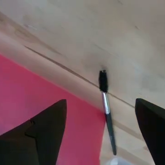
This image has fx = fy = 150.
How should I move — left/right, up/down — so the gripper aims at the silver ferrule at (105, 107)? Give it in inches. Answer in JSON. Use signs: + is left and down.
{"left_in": -0.2, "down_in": 1.0}
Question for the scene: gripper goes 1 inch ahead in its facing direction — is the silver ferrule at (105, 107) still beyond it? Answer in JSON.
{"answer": true}
